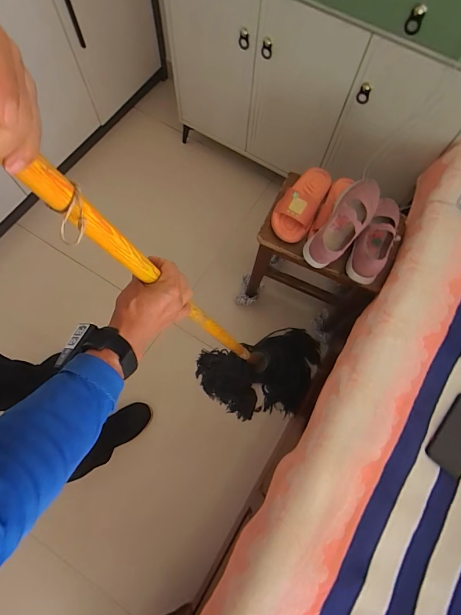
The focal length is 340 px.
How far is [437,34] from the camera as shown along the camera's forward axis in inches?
29.50

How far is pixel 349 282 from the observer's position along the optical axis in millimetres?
880

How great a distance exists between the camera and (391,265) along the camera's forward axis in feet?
2.913

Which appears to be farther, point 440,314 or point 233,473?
point 233,473

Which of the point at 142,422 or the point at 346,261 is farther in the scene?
the point at 142,422

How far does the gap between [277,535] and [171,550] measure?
0.624 metres

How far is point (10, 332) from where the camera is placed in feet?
4.866

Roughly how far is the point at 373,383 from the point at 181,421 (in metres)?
0.718

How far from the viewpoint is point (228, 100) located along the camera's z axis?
1.233 metres

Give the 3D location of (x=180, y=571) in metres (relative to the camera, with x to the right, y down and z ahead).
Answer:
(-0.153, 0.809, 1.040)

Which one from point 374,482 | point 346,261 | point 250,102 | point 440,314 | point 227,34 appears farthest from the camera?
point 250,102

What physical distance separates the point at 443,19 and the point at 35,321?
1.680 m

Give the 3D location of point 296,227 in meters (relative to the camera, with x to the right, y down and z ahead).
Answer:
(0.172, -0.210, 0.887)

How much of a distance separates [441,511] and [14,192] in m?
1.624

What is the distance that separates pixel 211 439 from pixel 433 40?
125.2 cm

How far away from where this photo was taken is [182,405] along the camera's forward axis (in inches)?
47.31

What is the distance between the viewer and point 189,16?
102.7 cm

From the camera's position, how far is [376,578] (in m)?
0.596

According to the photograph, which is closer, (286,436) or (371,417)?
(371,417)

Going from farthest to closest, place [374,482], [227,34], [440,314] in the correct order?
[227,34] > [440,314] > [374,482]

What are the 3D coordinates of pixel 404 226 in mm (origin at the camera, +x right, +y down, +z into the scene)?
(483, -227, 945)

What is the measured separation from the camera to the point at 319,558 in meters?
0.598

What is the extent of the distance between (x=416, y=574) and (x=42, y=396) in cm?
70.8
